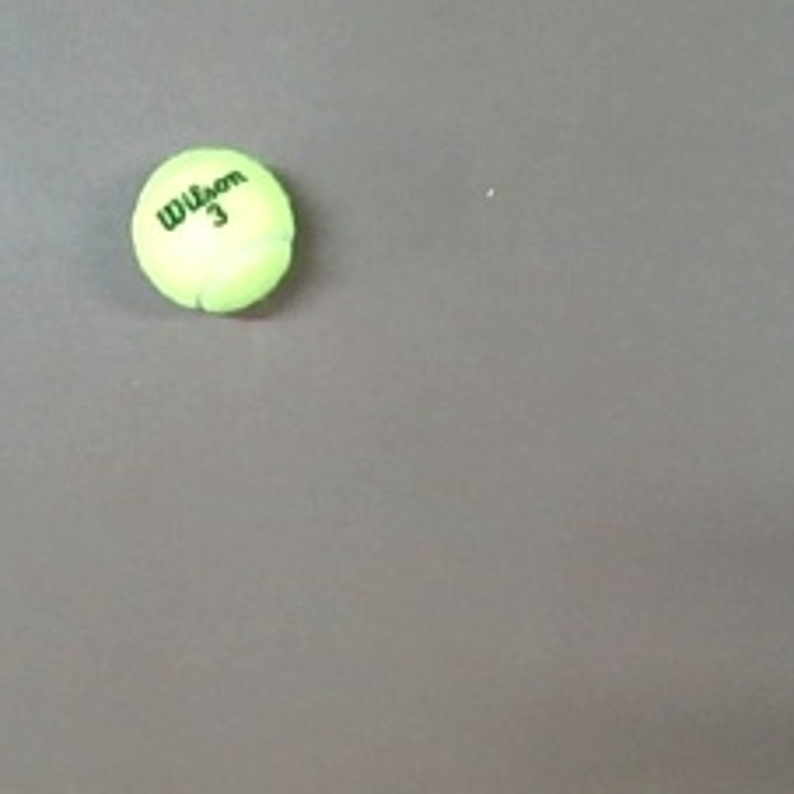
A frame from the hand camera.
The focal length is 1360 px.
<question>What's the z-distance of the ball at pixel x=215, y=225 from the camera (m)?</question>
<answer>0.560 m</answer>
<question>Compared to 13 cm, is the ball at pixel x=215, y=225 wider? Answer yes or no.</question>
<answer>no</answer>
